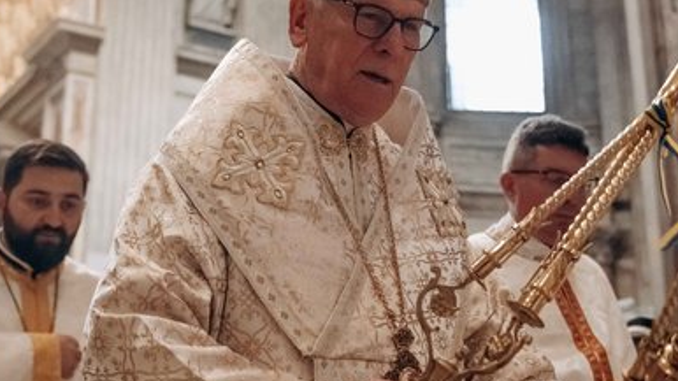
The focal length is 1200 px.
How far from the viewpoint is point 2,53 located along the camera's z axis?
13.2 metres

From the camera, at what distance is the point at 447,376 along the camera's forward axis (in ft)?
5.89

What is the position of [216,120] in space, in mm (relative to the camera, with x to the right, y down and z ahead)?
(-233, -134, 2283)

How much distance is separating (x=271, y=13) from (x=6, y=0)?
3.11m

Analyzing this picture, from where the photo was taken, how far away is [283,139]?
2.30 metres

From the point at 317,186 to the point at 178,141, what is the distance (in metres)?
0.28

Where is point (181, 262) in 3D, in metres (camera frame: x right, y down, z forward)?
(-0.27, 0.12, 2.06)

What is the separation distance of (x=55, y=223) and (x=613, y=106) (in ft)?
33.6

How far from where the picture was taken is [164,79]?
11067 mm

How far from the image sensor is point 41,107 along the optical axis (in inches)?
449

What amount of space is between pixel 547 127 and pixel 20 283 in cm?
187

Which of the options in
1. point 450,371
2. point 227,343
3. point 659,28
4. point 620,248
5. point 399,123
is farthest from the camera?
point 620,248

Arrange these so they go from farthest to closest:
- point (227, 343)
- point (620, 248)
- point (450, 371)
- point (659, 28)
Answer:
point (620, 248) > point (659, 28) > point (227, 343) > point (450, 371)

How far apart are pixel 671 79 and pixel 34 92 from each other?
33.8ft

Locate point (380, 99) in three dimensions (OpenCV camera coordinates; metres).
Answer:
(0.08, -0.17, 2.26)

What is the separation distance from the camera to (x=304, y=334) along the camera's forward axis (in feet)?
6.90

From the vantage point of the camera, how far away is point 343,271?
88.0 inches

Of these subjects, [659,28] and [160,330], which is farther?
[659,28]

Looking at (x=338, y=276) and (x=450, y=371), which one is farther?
(x=338, y=276)

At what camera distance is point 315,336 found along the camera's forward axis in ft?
6.93

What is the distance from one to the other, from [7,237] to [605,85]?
10.3 metres

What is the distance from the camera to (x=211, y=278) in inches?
82.5
